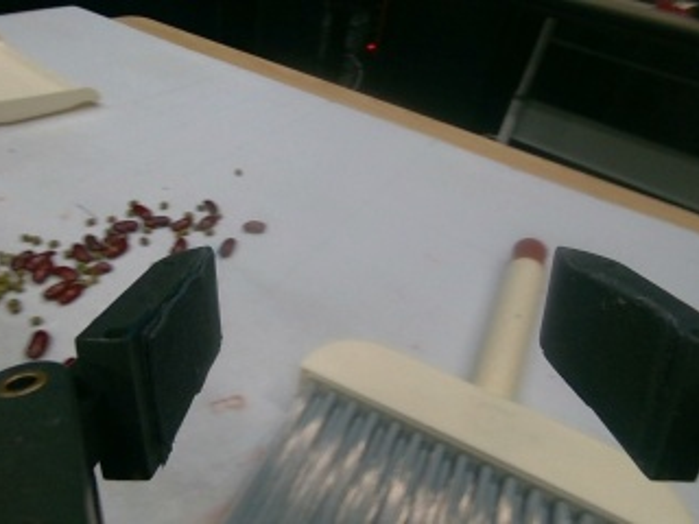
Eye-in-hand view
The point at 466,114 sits 179 centimetres from the camera.
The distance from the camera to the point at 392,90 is 196 centimetres.
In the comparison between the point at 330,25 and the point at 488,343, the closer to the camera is the point at 488,343.
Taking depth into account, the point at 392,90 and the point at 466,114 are 35 centimetres apart.
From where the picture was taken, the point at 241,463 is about 19 centimetres away.
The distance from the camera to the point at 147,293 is 8 centimetres.
